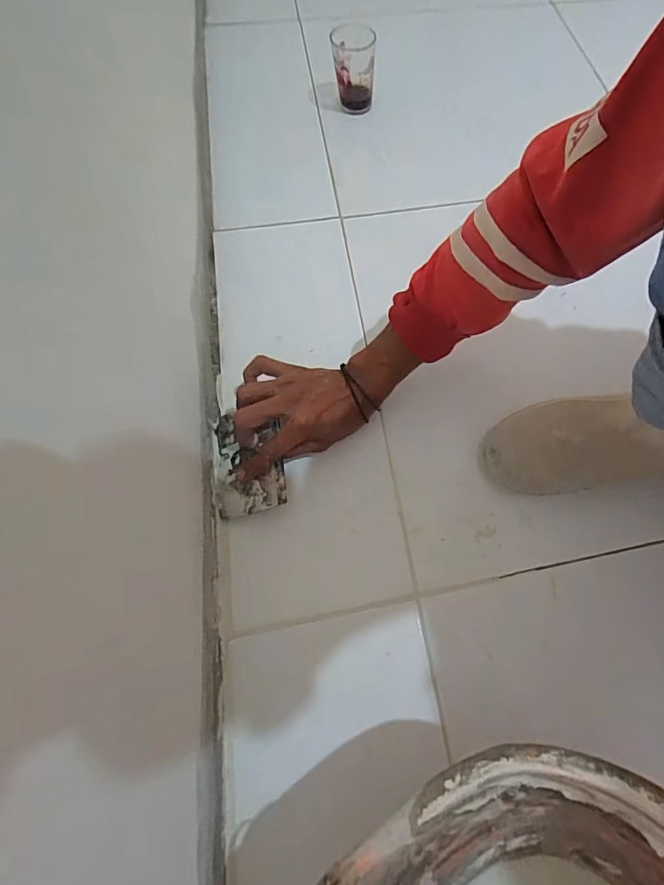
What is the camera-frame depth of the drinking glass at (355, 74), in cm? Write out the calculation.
Edges: (352, 22), (352, 114)
Physical size across the view ≈ 14.2 cm
Size in pixels = 114 - 22 = 92 px
Focal length ≈ 480 px
Distance = focal length × physical size / size in pixels = 480 × 14.2 / 92 = 74.1 cm
